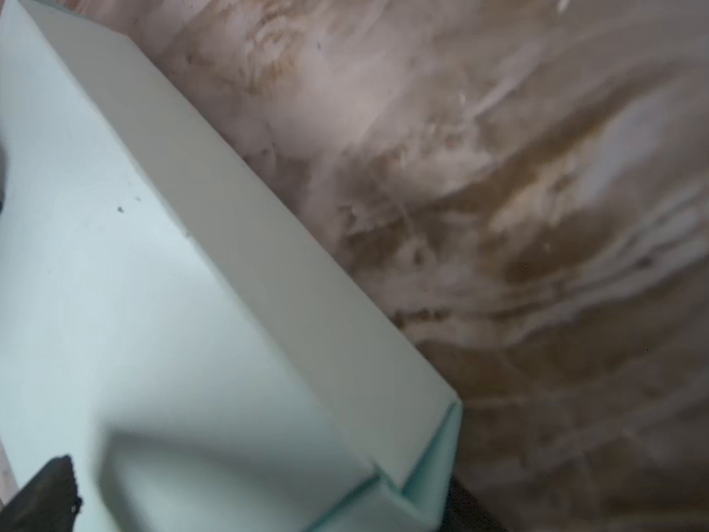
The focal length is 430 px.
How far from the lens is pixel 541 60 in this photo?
0.316ft

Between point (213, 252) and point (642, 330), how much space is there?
0.08 metres

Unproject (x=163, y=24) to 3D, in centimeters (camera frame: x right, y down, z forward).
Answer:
(-6.6, -7.9, 13.5)

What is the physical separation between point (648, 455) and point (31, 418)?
0.449 feet

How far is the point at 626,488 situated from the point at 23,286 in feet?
0.46

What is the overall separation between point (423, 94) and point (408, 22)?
17 millimetres

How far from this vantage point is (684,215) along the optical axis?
0.296 feet

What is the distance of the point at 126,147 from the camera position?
0.08 metres

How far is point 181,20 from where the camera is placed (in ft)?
0.43

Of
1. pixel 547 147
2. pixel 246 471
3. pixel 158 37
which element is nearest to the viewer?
pixel 246 471

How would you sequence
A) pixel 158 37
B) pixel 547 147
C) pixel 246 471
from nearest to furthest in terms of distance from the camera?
pixel 246 471 < pixel 547 147 < pixel 158 37

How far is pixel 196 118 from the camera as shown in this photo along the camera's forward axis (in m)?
0.12

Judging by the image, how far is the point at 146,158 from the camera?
3.42 inches

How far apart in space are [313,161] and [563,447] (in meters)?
0.08

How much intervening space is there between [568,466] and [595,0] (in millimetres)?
82

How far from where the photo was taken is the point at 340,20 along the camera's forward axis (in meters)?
0.11

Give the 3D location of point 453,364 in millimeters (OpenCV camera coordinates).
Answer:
(20, 20, 106)

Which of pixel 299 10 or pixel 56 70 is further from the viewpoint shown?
pixel 299 10

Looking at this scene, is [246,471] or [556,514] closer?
[246,471]

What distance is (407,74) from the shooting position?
0.347 feet

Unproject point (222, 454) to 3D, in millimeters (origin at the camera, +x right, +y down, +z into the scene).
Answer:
(-24, 32, 78)

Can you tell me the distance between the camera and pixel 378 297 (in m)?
0.11

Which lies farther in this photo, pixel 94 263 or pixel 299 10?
pixel 299 10
